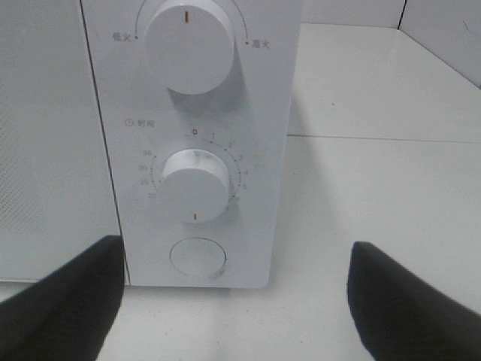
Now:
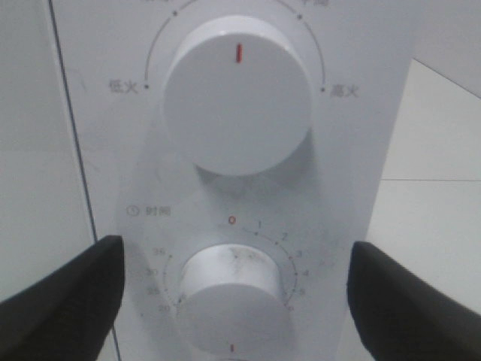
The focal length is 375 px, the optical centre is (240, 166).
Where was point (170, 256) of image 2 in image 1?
[155, 156]
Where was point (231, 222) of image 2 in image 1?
[194, 133]
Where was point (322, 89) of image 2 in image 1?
[246, 43]
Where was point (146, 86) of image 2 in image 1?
[136, 37]
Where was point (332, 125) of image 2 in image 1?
[255, 66]
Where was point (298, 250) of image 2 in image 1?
[240, 155]
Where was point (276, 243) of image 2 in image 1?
[225, 149]
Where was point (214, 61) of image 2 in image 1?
[173, 21]
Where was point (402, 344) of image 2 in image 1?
on the gripper
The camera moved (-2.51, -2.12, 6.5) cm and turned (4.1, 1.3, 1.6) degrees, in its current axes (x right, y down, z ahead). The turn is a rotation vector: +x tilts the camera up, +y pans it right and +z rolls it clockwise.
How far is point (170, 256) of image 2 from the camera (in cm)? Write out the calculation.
Same point in image 1: (155, 156)
Lens distortion: small
Without the rotation = (155, 156) rotated by (-4.1, -1.3, -1.6) degrees = (146, 185)
Disparity in y = 185 − 256 = -71 px
Pixels from centre = 185 − 166 = 19 px
Depth = (focal length × move down − pixels from centre × move ahead) ÷ disparity = (375 × (-2.12) − 19 × 6.5) ÷ (-71) = (-795 − 123.5) ÷ (-71) = -918.5 ÷ (-71) = 12.9 cm
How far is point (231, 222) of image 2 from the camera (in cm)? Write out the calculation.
Same point in image 1: (194, 133)
Lens distortion: small
Without the rotation = (194, 133) rotated by (-4.1, -1.3, -1.6) degrees = (185, 161)
Disparity in y = 161 − 222 = -61 px
Pixels from centre = 161 − 166 = -5 px
Depth = (focal length × move down − pixels from centre × move ahead) ÷ disparity = (375 × (-2.12) − (-5) × 6.5) ÷ (-61) = (-795 − (-32.5)) ÷ (-61) = -762.5 ÷ (-61) = 12.5 cm
